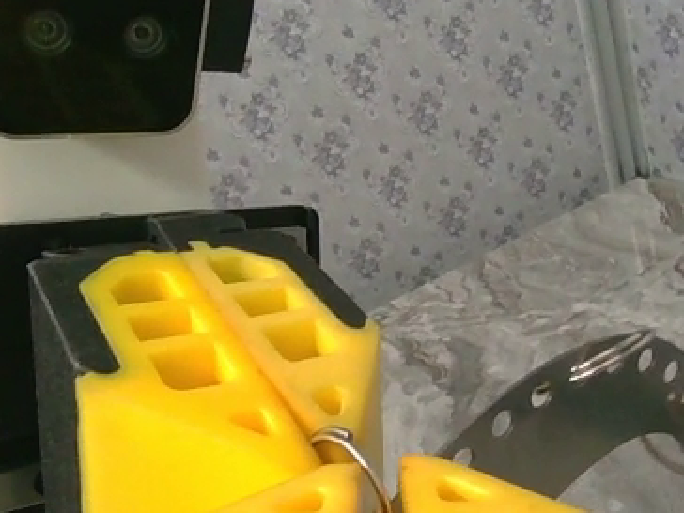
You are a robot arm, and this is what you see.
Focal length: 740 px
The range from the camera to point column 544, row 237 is 80.4 centimetres.
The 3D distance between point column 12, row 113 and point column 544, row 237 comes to 71.9 centimetres.
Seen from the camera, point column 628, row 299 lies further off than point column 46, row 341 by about 53.5 centimetres.
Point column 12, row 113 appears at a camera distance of 14.5 centimetres.
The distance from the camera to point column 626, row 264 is 70.8 centimetres.
